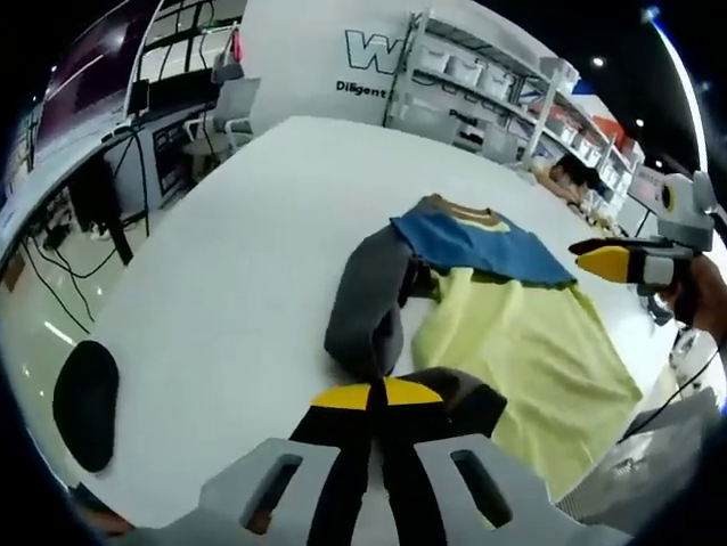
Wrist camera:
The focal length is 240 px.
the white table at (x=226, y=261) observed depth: 19.6 cm
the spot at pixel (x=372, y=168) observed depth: 44.2 cm
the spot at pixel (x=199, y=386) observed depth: 11.5 cm
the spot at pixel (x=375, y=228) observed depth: 27.9 cm
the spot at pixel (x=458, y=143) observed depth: 194.4 cm
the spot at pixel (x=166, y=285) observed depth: 16.1 cm
